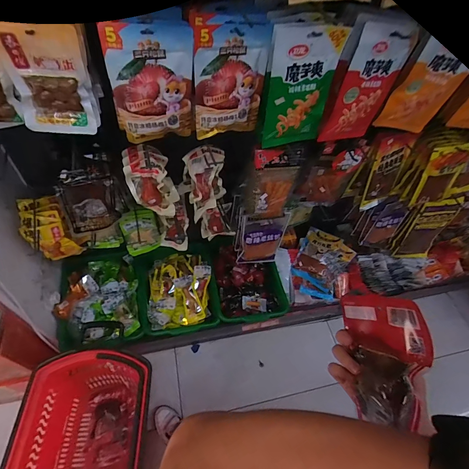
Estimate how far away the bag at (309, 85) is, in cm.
63.1
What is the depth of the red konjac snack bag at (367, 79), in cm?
67.8
